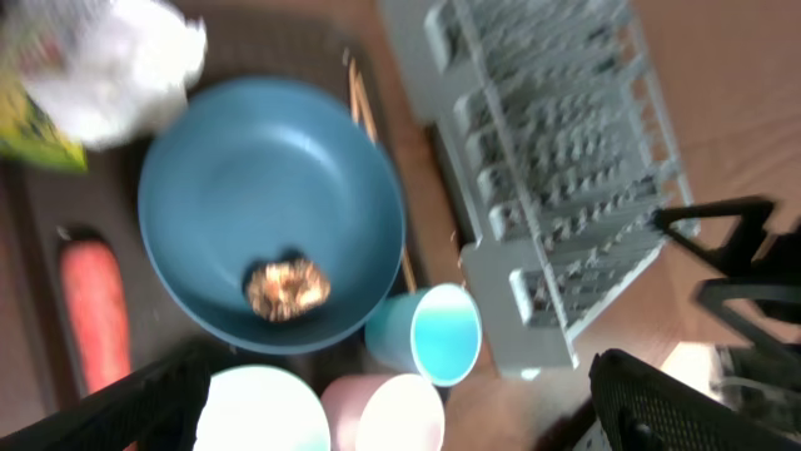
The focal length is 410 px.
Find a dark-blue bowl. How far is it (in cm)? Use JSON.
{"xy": [268, 183], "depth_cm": 34.2}
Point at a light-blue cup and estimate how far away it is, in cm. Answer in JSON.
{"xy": [404, 346], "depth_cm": 31.3}
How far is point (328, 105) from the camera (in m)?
0.336
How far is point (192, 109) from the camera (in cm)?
26.7
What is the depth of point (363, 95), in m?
0.424
